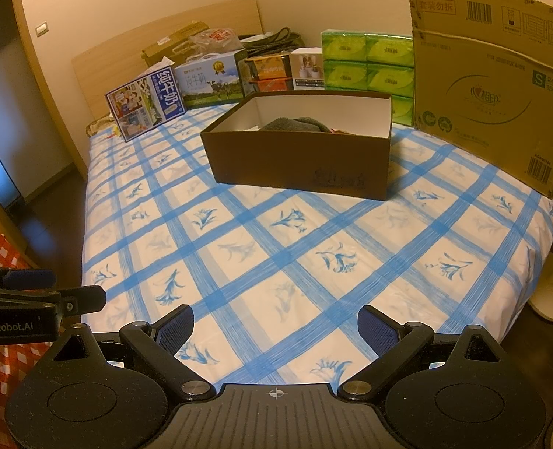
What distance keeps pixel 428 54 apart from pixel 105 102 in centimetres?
172.1

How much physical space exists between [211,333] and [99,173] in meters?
0.760

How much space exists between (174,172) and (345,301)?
1.704ft

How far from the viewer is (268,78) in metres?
0.888

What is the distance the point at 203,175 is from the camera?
0.605 meters

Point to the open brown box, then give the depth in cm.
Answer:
[299,161], 45.5 cm

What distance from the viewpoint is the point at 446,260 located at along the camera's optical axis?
330 millimetres

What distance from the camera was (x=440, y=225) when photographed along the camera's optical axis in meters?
0.380

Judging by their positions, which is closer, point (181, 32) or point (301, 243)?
point (301, 243)

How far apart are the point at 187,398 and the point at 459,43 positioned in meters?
0.670

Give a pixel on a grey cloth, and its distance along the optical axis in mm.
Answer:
(295, 124), 505 mm

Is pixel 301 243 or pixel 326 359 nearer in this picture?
pixel 326 359

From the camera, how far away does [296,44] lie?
1435mm

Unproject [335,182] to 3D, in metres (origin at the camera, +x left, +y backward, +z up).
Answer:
(-0.099, -0.458, 0.071)

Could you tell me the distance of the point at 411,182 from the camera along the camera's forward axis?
46.9cm

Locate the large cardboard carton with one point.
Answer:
(490, 83)

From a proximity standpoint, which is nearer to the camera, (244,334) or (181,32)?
(244,334)

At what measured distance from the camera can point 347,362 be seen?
26.3 centimetres

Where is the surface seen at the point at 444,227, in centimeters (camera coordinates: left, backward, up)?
(-26.4, -37.5, -0.2)

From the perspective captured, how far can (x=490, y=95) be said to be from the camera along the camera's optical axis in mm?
393
